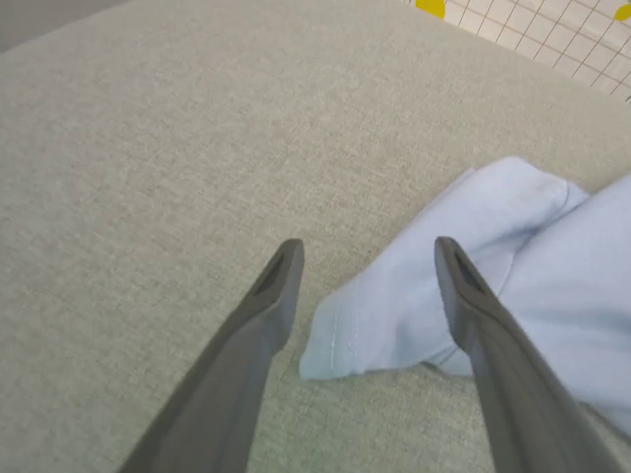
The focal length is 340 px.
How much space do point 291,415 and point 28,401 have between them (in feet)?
0.29

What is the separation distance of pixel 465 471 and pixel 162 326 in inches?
5.00

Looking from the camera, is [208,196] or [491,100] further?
[491,100]

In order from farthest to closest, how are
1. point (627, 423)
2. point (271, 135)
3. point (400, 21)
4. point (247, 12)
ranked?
point (400, 21) > point (247, 12) > point (271, 135) > point (627, 423)

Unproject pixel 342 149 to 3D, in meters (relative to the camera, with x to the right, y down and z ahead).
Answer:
(0.016, -0.051, 0.193)

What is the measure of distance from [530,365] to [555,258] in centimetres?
10.9

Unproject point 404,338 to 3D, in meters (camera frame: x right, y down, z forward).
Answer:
(0.036, 0.042, 0.136)

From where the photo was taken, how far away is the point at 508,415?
0.196ft

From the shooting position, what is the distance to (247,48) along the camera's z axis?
0.796ft

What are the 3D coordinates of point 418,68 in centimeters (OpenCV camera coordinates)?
(8.2, -13.5, 25.7)

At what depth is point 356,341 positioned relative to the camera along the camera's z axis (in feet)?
0.42

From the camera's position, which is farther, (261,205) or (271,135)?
(271,135)

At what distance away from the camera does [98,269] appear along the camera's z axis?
0.480 feet

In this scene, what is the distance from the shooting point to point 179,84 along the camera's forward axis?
0.694ft

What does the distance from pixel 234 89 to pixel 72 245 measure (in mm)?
125

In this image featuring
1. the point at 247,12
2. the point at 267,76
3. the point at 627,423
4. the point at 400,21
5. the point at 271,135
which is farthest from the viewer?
the point at 400,21

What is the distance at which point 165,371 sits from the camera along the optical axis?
130mm

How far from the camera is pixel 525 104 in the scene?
251mm

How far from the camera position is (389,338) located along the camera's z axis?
13.6cm

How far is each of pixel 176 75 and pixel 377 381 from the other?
210 mm

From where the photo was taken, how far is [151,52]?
23.1 cm

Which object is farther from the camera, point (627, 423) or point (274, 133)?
point (274, 133)

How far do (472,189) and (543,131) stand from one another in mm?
121
